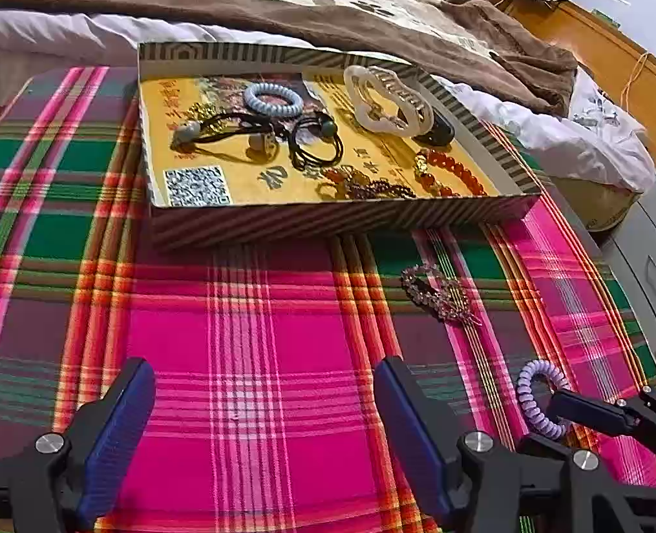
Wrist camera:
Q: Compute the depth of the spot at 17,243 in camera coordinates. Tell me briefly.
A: Close to 173 millimeters.
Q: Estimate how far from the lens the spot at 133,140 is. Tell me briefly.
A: Looks like 256 millimeters.
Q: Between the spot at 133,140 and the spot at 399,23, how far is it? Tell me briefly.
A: approx 999 millimeters
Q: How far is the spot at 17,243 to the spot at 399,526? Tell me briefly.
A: It comes to 247 millimeters.
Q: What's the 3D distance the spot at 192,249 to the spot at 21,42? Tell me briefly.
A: Roughly 574 millimeters in a straight line.
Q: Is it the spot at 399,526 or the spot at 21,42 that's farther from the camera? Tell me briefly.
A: It would be the spot at 21,42.
